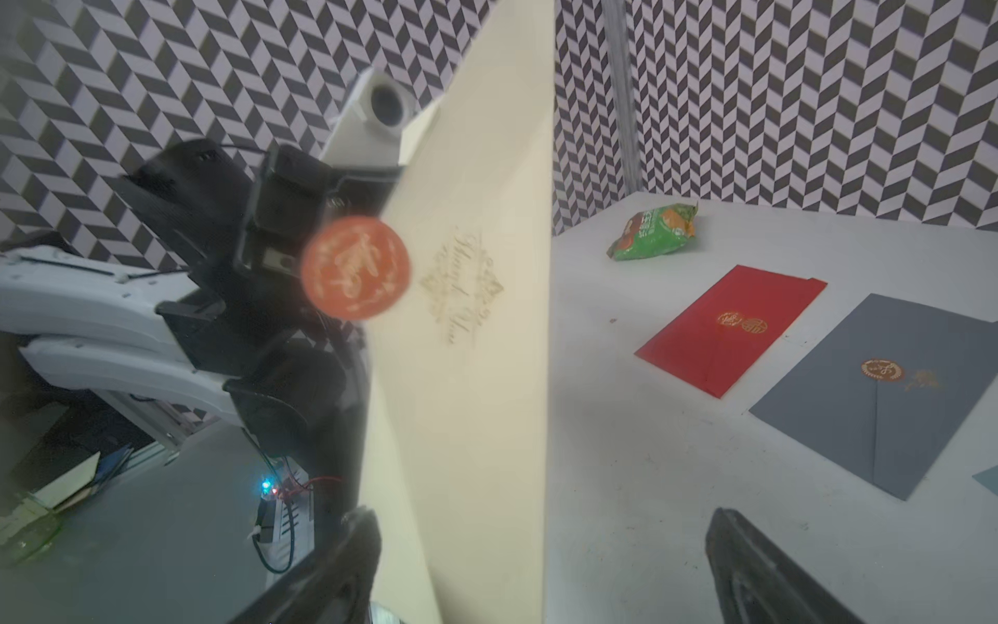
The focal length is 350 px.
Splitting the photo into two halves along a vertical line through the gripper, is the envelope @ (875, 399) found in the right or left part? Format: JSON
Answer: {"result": "right"}
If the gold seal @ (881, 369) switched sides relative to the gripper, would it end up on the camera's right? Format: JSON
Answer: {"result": "no"}
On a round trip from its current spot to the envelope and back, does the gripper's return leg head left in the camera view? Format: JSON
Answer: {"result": "yes"}
